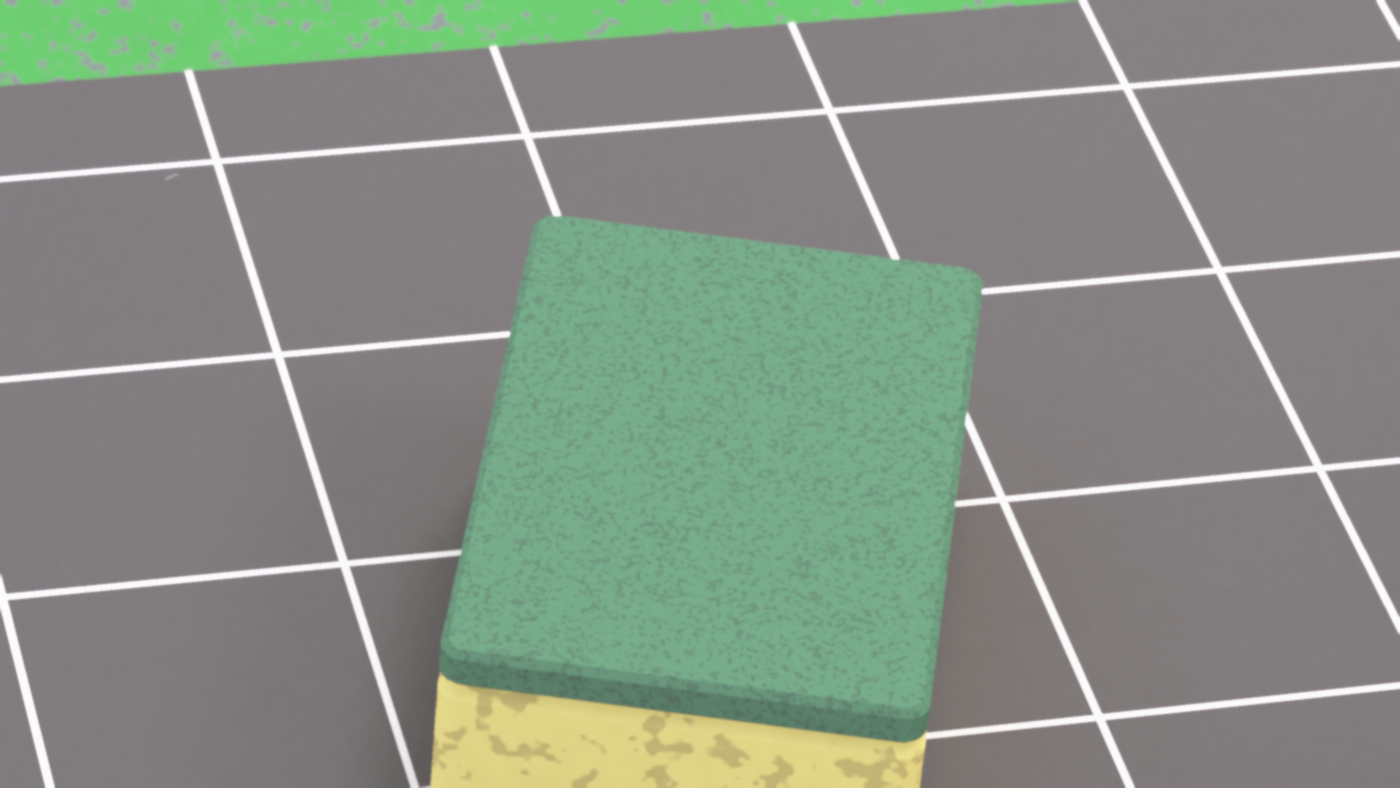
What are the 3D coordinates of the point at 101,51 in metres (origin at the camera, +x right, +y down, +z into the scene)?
(-0.202, -0.116, 2.172)

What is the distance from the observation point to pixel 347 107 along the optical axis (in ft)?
3.246

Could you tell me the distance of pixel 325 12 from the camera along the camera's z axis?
2.201m

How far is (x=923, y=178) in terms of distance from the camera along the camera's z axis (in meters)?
0.986

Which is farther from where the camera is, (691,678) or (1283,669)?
(1283,669)

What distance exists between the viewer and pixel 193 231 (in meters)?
0.961

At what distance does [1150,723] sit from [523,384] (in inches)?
3.91

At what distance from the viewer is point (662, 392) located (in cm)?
87.5

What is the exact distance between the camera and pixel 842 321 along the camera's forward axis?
35.09 inches

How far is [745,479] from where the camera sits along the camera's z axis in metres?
0.862

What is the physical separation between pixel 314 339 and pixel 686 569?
116mm

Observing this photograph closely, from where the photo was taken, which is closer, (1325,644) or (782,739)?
(782,739)

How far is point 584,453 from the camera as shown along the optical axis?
0.864m

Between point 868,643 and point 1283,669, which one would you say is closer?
point 868,643

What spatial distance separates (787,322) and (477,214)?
0.308 ft

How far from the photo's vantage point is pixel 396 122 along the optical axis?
38.87 inches

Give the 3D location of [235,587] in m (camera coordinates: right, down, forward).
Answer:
(-0.065, 0.027, 0.897)

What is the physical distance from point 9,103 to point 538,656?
192 millimetres

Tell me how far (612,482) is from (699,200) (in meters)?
0.126

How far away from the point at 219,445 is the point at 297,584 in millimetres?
33

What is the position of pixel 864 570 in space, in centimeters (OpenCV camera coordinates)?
(2.2, 2.3, 84.9)
